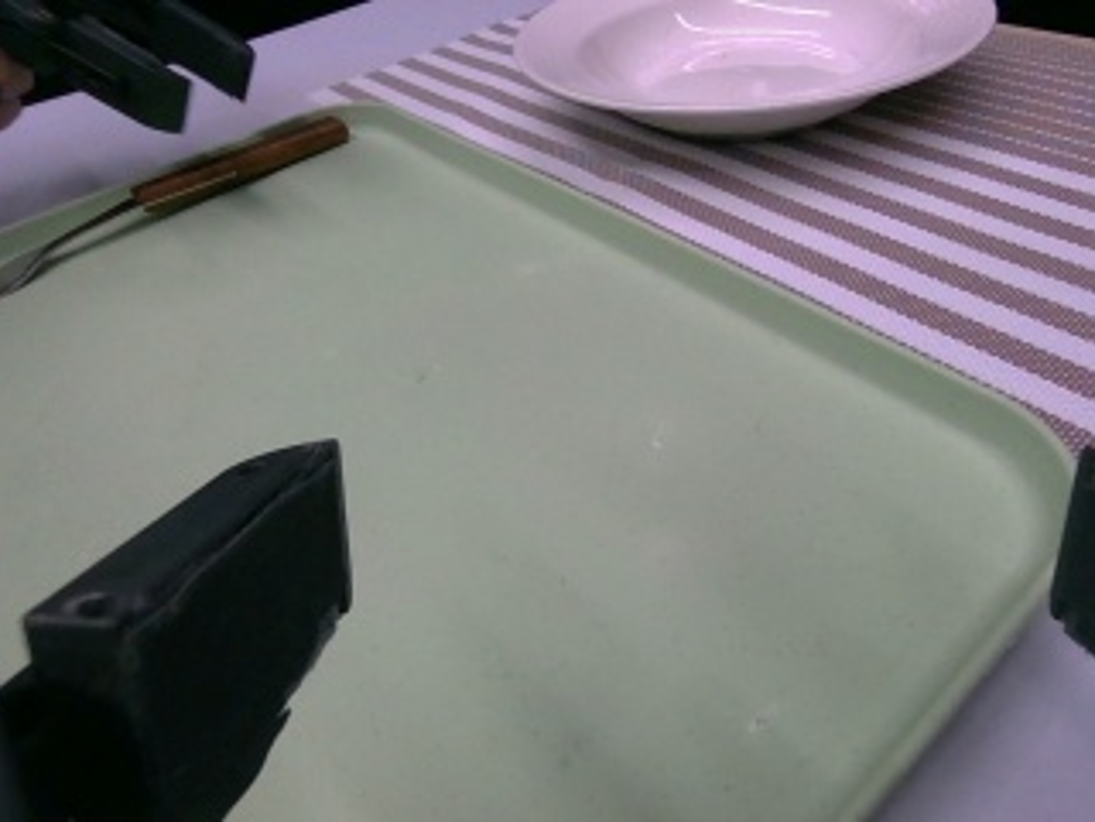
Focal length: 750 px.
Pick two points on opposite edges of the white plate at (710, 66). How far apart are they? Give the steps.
True span ≈ 16.6 cm
Edge pixels: (525, 68), (939, 68)
Apparent span = 939 - 525 = 414 px
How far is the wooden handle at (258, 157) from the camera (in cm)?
33.2
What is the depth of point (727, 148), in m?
0.32
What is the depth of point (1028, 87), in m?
0.33
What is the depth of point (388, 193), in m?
0.32
